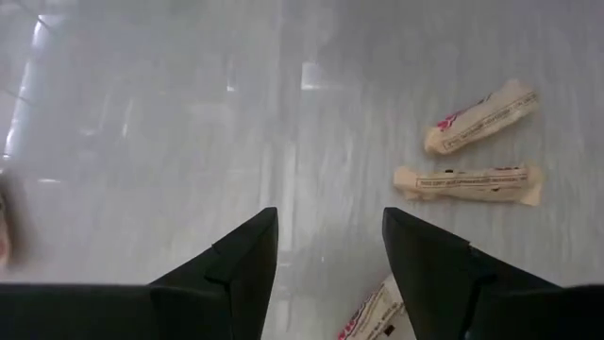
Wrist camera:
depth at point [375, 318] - 167 mm
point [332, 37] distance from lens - 225 mm
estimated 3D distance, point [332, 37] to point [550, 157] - 164 mm
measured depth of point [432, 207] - 190 mm
